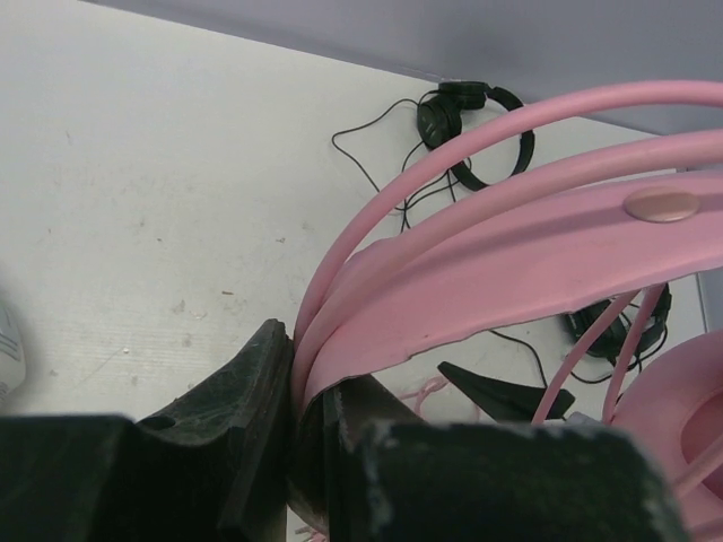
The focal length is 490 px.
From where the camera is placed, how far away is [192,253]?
1.795 ft

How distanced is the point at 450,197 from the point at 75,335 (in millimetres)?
493

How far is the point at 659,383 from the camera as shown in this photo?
201 millimetres

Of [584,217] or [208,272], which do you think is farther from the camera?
[208,272]

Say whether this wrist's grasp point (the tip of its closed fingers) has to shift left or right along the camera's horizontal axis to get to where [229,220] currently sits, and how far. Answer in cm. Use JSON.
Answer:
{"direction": "left", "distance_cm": 14.0}

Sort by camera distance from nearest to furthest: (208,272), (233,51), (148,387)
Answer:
1. (148,387)
2. (208,272)
3. (233,51)

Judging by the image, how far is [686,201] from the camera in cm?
9.1

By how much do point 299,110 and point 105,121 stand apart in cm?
24.1

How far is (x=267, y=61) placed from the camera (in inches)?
25.55

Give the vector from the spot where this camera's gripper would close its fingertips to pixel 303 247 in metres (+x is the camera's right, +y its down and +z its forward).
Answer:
(-0.055, -0.047, 0.445)

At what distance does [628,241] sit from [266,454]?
73 mm

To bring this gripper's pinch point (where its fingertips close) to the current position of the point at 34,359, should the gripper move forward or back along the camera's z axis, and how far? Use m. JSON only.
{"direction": "forward", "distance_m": 0.316}

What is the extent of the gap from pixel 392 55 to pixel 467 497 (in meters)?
0.740

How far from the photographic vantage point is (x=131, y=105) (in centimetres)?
57.0

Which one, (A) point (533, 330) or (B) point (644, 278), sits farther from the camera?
(A) point (533, 330)

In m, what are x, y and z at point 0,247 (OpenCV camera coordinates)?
(-0.378, -0.024, 0.480)

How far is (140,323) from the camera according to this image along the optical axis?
0.508 meters

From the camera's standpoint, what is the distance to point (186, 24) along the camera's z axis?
627mm

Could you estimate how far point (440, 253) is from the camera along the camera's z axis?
0.318 feet

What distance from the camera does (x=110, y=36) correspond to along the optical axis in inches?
23.02

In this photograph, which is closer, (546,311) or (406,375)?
(546,311)

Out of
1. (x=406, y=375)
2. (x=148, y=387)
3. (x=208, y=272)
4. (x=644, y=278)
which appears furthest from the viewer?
(x=406, y=375)

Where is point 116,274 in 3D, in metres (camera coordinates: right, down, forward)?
(-0.267, 0.004, 0.513)

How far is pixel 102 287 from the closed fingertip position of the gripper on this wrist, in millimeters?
442

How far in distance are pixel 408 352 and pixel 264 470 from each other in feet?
0.108

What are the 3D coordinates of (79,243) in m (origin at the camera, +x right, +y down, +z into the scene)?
(-0.307, -0.030, 0.508)

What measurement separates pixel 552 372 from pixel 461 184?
0.917 ft
